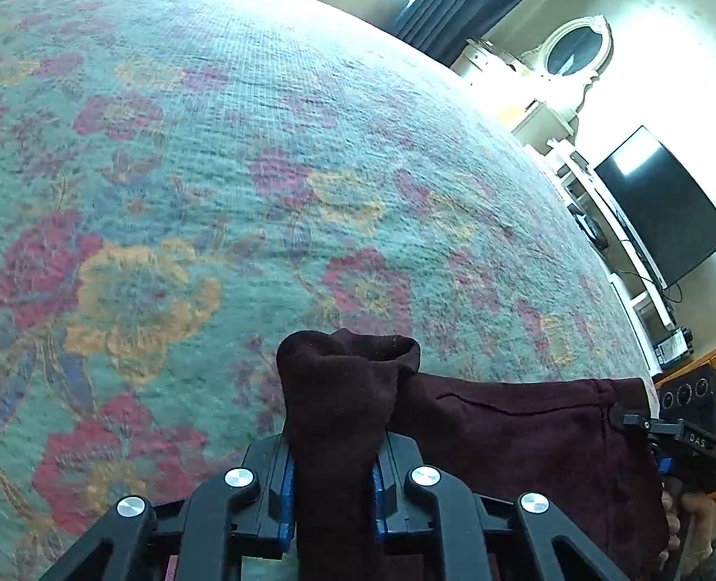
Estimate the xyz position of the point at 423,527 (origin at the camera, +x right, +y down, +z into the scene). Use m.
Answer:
(0.015, 0.050, 0.064)

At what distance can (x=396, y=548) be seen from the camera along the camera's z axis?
0.063 meters

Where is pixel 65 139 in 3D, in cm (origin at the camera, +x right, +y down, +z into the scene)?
(-18.8, -10.6, 16.1)

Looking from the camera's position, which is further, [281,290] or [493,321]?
[493,321]

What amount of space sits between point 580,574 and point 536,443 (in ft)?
0.548

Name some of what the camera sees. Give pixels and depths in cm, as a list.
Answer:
- pants [504, 424]: 18.7 cm
- bed [153, 161]: 19.2 cm

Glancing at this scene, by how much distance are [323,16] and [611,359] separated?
1.058 m

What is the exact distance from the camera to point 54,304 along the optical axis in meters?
0.115

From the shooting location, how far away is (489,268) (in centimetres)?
35.0

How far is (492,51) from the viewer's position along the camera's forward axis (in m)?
2.396

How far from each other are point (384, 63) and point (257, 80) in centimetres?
49.1

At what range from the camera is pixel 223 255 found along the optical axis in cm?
18.3

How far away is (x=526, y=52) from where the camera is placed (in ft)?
7.660

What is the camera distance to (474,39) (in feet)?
8.046

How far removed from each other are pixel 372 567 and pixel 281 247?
173 millimetres

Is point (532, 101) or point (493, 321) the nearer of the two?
point (493, 321)

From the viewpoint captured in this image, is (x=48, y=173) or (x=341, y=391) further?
(x=48, y=173)

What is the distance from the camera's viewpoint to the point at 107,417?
0.107 meters
